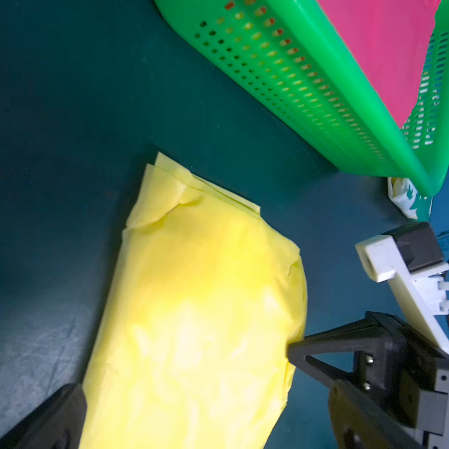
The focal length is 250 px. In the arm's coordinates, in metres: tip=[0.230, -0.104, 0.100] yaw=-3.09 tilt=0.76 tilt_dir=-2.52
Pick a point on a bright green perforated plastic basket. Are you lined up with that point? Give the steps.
Bright green perforated plastic basket: at (274, 42)
Going straight down, the gripper lands at: (134, 312)
Error right in the image ≈ 0.063 m
Error up in the image ≈ 0.144 m
Image right, in the arm's axes = (cos(yaw), sin(yaw)) = (cos(-3.09), sin(-3.09)) = (-0.999, -0.052)
Image up, in the arm's axes = (-sin(yaw), cos(yaw)) = (0.052, -0.999)
Move = error right × image right + error up × image up = 0.063 × (-0.999, -0.052) + 0.144 × (0.052, -0.999) = (-0.055, -0.147) m
Target = tip + move = (0.230, -0.104) + (-0.055, -0.147) = (0.175, -0.251) m
Distance to move = √((-0.055)² + (-0.147)²) = 0.157 m
Lined up (within 0.02 m)? 0.157 ≥ 0.02, so no
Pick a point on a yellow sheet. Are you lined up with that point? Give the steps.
Yellow sheet: at (189, 373)
Going straight down, the gripper lands at: (134, 312)
Error right in the image ≈ 0.034 m
Error up in the image ≈ -0.047 m
Image right, in the arm's axes = (cos(yaw), sin(yaw)) = (cos(-3.09), sin(-3.09)) = (-0.999, -0.052)
Image up, in the arm's axes = (-sin(yaw), cos(yaw)) = (0.052, -0.999)
Move = error right × image right + error up × image up = 0.034 × (-0.999, -0.052) + (-0.047) × (0.052, -0.999) = (-0.036, 0.045) m
Target = tip + move = (0.230, -0.104) + (-0.036, 0.045) = (0.194, -0.059) m
Distance to move = √((-0.036)² + 0.045²) = 0.058 m
Lined up (within 0.02 m)? 0.058 ≥ 0.02, so no
